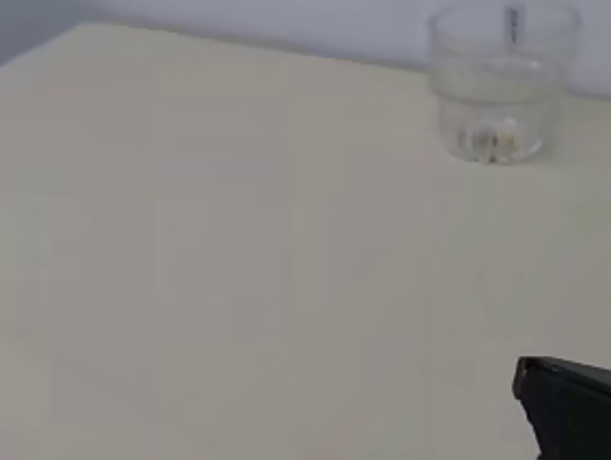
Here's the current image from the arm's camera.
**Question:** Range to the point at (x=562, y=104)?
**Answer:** 60.3 cm

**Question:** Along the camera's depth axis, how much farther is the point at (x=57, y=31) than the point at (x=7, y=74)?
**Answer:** 11.0 cm

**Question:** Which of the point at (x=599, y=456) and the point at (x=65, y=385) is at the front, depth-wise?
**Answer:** The point at (x=599, y=456)

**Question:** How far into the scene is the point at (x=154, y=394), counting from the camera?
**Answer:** 38.7 cm

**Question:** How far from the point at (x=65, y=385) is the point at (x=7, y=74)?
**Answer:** 42.8 cm

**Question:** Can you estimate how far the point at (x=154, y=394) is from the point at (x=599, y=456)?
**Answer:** 31.7 cm

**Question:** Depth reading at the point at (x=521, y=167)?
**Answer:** 54.6 cm

